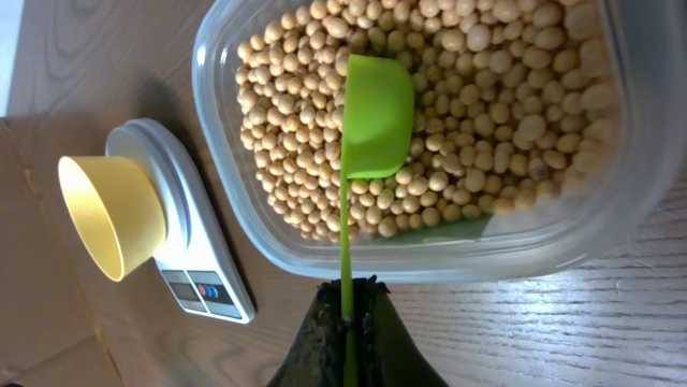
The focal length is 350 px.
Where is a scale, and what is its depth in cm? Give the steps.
Position in the image: (194, 261)
Edge pixels: (132, 121), (223, 319)
Apparent size = √((223 - 132)² + (319 - 121)²) = 218 px
Actual size ≈ 21.6 cm
Distance from the camera = focal length × actual size / apparent size = 350 × 21.6 / 218 = 34.7 cm
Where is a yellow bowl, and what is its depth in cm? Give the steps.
Position in the image: (108, 191)
Edge pixels: (89, 156), (141, 262)
Apparent size = √((141 - 89)² + (262 - 156)²) = 118 px
Actual size ≈ 9.9 cm
Distance from the camera = focal length × actual size / apparent size = 350 × 9.9 / 118 = 29.4 cm
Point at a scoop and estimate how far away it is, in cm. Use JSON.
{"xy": [380, 95], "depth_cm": 11.7}
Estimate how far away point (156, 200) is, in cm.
30.7
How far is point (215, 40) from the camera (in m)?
0.14
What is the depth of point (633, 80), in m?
0.07
